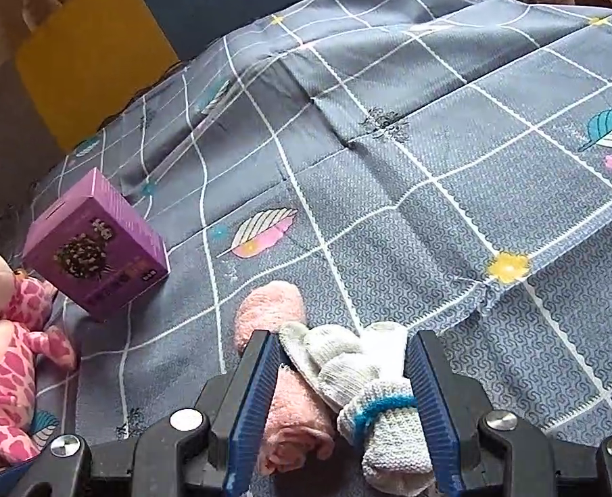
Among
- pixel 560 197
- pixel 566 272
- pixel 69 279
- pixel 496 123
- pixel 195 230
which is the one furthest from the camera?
pixel 195 230

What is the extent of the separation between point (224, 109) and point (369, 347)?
0.432 meters

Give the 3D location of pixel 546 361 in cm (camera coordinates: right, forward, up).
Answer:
(12.6, 18.8, -6.2)

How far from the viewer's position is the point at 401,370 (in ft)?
0.639

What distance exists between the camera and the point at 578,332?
18.9 cm

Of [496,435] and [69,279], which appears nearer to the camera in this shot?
[496,435]

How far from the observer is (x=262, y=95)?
1.664 ft

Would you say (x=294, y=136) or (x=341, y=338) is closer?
(x=341, y=338)

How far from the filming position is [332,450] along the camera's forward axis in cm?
20.4

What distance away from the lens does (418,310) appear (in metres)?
0.252

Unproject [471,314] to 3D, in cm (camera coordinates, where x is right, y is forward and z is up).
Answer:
(9.5, 22.6, -3.9)

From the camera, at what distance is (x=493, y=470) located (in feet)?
0.215

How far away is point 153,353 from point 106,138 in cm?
57.8

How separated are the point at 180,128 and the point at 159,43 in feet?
1.223

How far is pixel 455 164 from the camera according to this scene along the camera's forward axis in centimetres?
31.6

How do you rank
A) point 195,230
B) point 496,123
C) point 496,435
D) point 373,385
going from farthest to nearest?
point 195,230 → point 496,123 → point 373,385 → point 496,435

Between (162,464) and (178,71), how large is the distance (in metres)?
0.857

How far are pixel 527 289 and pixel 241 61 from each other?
19.78 inches

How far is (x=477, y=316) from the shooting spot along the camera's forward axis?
0.223 meters

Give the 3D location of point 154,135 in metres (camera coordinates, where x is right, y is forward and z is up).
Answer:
(-0.256, 0.644, 0.185)

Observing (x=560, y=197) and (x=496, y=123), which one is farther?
(x=496, y=123)

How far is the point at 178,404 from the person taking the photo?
11.54 inches

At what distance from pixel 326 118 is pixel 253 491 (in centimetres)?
36.5
